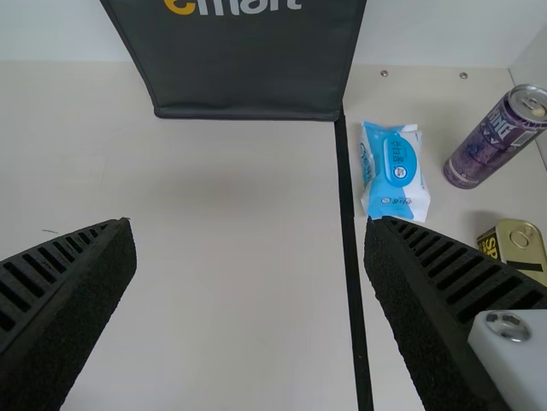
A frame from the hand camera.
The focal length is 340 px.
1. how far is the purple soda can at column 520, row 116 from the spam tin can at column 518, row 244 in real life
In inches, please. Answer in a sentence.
That's roughly 6.2 inches.
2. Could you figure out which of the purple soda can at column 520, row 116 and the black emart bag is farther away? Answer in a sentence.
The farther one is the black emart bag.
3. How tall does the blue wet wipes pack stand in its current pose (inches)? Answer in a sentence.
Its top is 2.3 inches up.
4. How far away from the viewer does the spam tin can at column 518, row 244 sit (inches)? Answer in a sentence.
It's 16.2 inches away.
